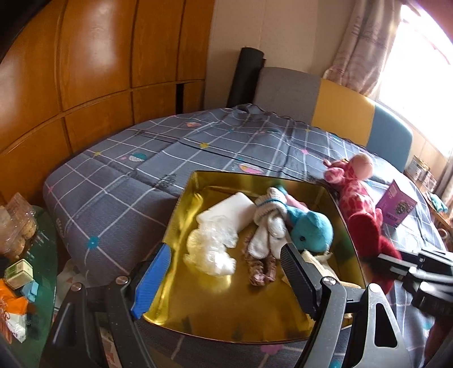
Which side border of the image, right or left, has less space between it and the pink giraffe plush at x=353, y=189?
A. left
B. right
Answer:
B. right
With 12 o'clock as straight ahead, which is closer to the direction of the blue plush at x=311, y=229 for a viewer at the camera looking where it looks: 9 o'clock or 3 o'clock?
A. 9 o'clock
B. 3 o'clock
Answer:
B. 3 o'clock
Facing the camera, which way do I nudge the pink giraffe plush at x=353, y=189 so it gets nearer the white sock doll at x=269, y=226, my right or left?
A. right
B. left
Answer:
A. right
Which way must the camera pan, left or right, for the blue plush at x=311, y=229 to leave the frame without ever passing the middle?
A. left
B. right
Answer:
A. left
